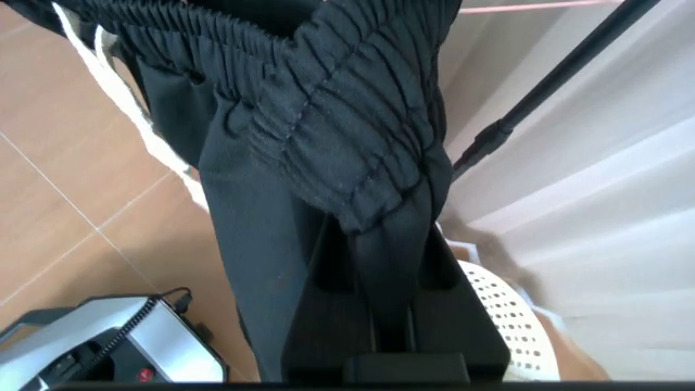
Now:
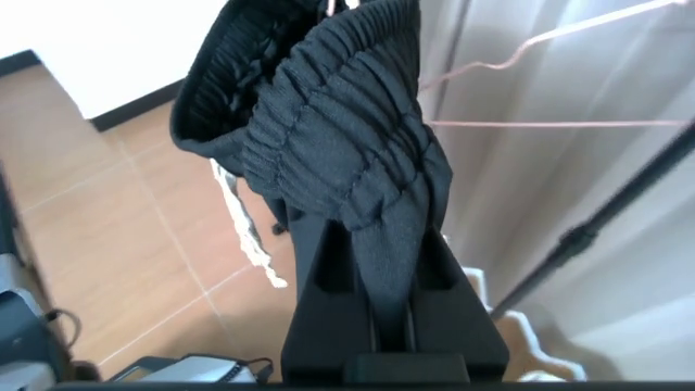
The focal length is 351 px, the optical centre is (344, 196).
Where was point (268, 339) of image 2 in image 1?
[184, 267]
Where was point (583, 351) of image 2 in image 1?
[479, 232]
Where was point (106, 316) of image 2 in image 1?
out of view
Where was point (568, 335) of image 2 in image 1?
[468, 221]
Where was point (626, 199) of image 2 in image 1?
[548, 88]
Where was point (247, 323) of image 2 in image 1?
[154, 253]
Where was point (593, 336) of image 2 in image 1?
[489, 219]
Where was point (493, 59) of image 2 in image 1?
out of view
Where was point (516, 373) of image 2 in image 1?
hidden
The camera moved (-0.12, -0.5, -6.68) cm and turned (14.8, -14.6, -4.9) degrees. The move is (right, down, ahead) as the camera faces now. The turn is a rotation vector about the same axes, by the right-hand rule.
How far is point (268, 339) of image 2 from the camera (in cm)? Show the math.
Same point in image 1: (184, 267)
Lens distortion: small
Corrected for the turn = (184, 267) rotated by (-14.8, 14.6, 4.9) degrees = (265, 348)
Parallax in y = 348 − 339 = 9 px, too small to triangulate
Estimated depth ≈ 120.2 cm
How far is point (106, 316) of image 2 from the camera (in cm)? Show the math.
Same point in image 1: out of view, so can't triangulate
Estimated depth ≈ 123.0 cm
